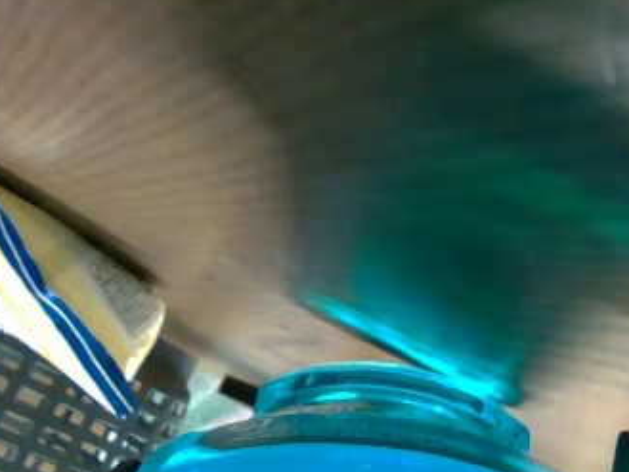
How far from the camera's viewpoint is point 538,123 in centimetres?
6.5

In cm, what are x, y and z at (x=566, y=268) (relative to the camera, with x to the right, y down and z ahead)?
(3.8, 0.5, 9.0)

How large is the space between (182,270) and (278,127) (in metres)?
0.150

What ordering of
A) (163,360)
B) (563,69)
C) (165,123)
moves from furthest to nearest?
(163,360) > (165,123) > (563,69)

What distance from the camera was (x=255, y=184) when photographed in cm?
12.2

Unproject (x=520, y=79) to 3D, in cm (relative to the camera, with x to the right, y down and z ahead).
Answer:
(2.0, -1.5, 6.0)

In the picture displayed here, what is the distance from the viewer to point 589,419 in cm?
15.4

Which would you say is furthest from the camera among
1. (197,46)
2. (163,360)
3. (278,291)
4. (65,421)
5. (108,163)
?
(163,360)

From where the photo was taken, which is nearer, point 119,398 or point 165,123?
point 165,123

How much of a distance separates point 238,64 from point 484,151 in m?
0.035

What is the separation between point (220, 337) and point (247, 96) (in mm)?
304

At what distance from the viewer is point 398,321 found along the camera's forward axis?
160 millimetres

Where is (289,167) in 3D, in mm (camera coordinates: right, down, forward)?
(-4, -12, 107)

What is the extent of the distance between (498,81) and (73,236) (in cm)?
22.9

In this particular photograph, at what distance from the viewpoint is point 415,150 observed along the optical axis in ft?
0.268

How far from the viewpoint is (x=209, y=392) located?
66.9 cm

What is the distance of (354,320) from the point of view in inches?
7.06

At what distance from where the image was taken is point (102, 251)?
0.945 feet

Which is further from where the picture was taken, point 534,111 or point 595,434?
point 595,434

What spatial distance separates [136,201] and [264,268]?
1.57 inches

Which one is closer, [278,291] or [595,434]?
[595,434]

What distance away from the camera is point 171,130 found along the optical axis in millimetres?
118
